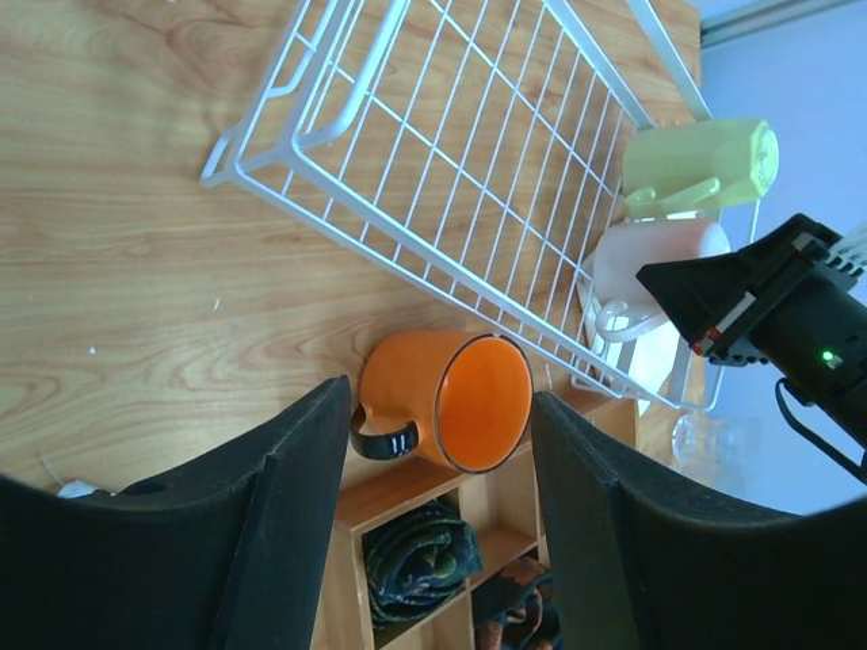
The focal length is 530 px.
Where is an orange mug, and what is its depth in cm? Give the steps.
Pixel: (428, 382)
Edges: (434, 460), (453, 332)
Span in pixels = sqrt((453 - 434)**2 + (460 - 332)**2) = 129 px
Real span ~ 7.9 cm
Distance from the camera = focal length * real span / span in pixels = 530 * 7.9 / 129 = 32.5 cm
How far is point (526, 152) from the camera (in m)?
0.47
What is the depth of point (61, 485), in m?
0.25
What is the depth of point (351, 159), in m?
0.35
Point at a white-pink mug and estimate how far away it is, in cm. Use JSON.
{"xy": [633, 244], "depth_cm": 44.4}
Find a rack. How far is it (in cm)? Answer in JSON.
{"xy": [504, 195], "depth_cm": 45.5}
